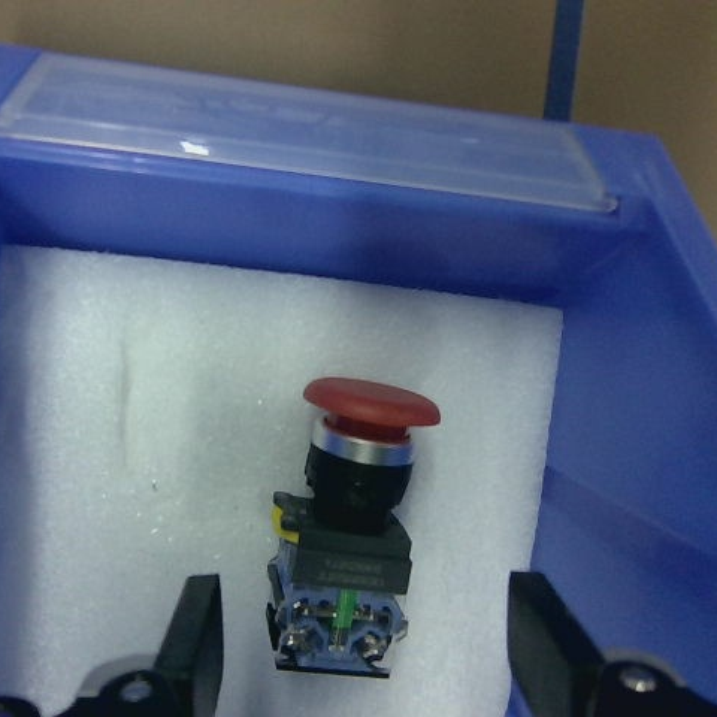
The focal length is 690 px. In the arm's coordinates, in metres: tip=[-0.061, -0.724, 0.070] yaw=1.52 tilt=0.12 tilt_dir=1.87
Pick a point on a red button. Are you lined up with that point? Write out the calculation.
Red button: at (350, 508)
Going straight down, the gripper lands at: (343, 562)
Error right in the image ≈ 0.002 m
Error up in the image ≈ 0.014 m
Image right, in the arm's axes = (cos(yaw), sin(yaw)) = (cos(1.52), sin(1.52)) = (0.051, 0.999)
Image up, in the arm's axes = (-sin(yaw), cos(yaw)) = (-0.999, 0.051)
Move = error right * image right + error up * image up = 0.002 * (0.051, 0.999) + 0.014 * (-0.999, 0.051) = (-0.014, 0.003) m
Goal = tip + move = (-0.061, -0.724) + (-0.014, 0.003) = (-0.075, -0.721) m
Length of the move = sqrt((-0.014)^2 + 0.003^2) = 0.014 m
Lined up (within 0.02 m)? 0.014 < 0.02, so yes
